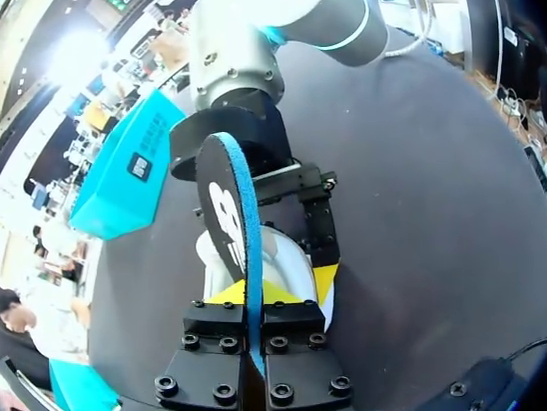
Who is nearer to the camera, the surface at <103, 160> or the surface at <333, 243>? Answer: surface at <333, 243>
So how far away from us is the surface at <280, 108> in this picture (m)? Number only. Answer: 0.349
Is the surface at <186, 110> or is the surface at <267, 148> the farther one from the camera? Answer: surface at <186, 110>
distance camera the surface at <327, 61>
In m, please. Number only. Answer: 0.355
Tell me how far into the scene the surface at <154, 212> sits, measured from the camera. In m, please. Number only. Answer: 0.392
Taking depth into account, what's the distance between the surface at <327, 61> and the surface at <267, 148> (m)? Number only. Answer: 0.364
